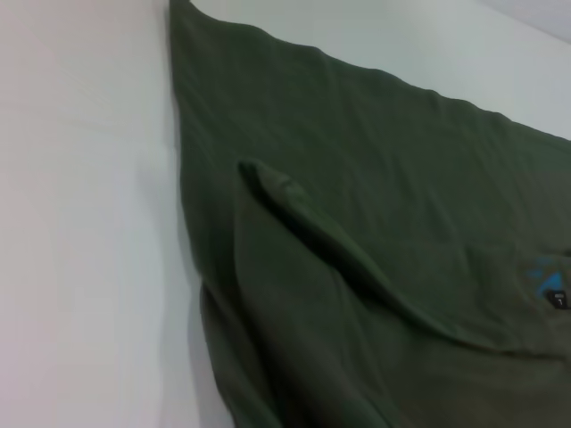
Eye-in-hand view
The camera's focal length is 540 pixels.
Camera distance of the point at (55, 84)?
1) 44.8cm
2) 21.0cm
3) 30.6cm
Answer: 3)
Is the point at (314, 310) nearer to the point the photo was taken from than the point at (200, 37)?
1) No
2) Yes
Answer: 2)
Depth-wise, which is further back, the point at (462, 302) or the point at (313, 135)?
1) the point at (313, 135)
2) the point at (462, 302)
Answer: 1)
camera to the point at (154, 365) distance pls
1) 4.7cm
2) 10.0cm
3) 21.5cm
Answer: 3)
camera to the point at (210, 325) distance pls
1) 23.7cm
2) 34.0cm
Answer: 1)
Determine the distance from the point at (200, 37) to the point at (462, 302).
1) 26.2cm
2) 9.7cm
3) 16.0cm
4) 42.9cm
Answer: 1)
